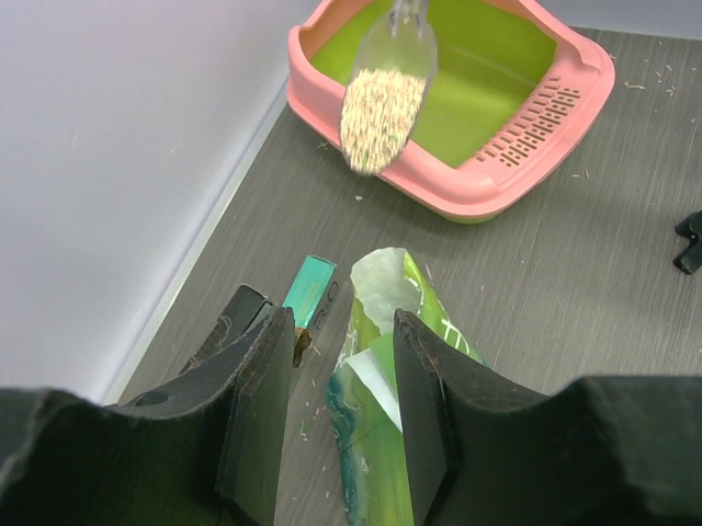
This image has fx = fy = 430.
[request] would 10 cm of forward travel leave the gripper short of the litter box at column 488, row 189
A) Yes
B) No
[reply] A) Yes
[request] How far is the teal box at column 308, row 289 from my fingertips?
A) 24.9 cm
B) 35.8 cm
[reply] B) 35.8 cm
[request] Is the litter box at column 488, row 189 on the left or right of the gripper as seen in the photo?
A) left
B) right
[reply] B) right
